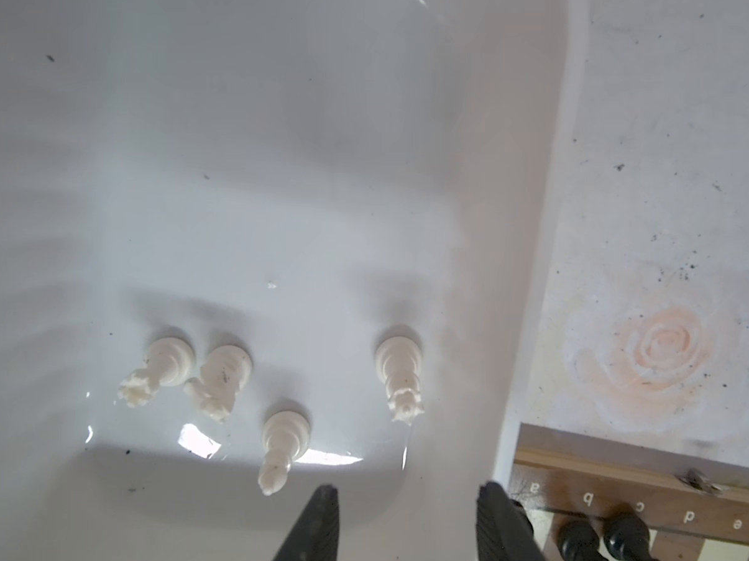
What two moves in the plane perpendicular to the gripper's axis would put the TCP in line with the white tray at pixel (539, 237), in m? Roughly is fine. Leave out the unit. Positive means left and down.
-0.03, -0.05

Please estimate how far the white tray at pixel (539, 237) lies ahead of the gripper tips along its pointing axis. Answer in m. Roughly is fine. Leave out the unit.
0.04

